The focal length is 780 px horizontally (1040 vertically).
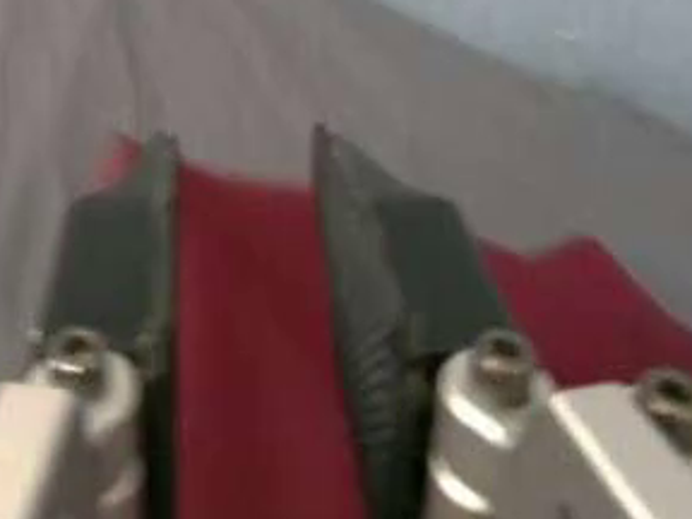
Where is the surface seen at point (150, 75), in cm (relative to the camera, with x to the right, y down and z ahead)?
(-9.9, -6.9, 38.1)

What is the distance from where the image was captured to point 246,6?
0.426 m

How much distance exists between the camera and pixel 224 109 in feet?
1.247

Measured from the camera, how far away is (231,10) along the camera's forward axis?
0.421 m

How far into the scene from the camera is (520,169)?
401 millimetres

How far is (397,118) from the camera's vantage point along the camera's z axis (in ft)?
1.321

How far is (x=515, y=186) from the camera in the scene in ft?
1.294

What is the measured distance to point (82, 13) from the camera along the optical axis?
39.5cm

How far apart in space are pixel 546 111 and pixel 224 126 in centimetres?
16.9

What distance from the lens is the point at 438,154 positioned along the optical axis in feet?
1.294

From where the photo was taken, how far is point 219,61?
1.303 feet

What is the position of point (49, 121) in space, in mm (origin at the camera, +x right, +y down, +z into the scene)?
(-143, -50, 356)

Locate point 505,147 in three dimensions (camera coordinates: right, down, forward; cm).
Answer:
(7.5, -4.2, 40.7)
